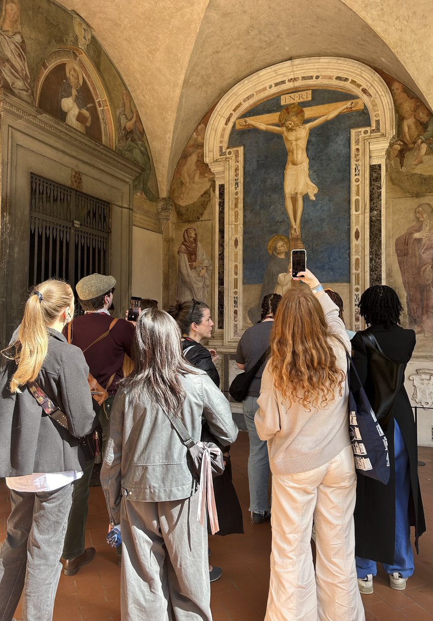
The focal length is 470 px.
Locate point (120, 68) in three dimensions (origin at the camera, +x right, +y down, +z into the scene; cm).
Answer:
(-167, -423, 825)

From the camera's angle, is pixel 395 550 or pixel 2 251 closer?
pixel 395 550

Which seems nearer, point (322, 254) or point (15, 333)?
point (15, 333)

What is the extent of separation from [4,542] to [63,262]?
17.1 ft

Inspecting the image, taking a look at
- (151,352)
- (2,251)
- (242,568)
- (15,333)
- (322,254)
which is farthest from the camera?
(322,254)

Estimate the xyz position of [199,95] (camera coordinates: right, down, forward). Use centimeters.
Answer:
(-32, -398, 877)

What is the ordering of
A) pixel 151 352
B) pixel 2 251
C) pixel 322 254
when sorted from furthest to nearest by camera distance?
pixel 322 254, pixel 2 251, pixel 151 352

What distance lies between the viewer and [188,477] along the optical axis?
2.05 metres

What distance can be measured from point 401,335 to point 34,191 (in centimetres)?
544

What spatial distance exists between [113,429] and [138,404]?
18 cm

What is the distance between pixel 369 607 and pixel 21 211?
18.7 feet

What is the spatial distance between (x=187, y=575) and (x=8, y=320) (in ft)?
15.5

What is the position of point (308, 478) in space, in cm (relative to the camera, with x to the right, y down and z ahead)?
(42, 77, 216)

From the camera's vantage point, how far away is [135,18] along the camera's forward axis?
7.38 m

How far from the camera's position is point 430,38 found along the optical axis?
6.59m

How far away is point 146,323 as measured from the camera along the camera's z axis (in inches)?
80.1

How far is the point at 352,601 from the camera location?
2.22 meters

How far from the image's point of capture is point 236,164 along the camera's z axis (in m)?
8.82

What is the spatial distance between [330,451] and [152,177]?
7988 millimetres

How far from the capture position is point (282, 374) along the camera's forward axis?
2123 mm

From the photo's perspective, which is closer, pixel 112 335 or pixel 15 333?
pixel 15 333

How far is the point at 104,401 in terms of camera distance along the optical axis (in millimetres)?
3748

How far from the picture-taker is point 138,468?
203cm
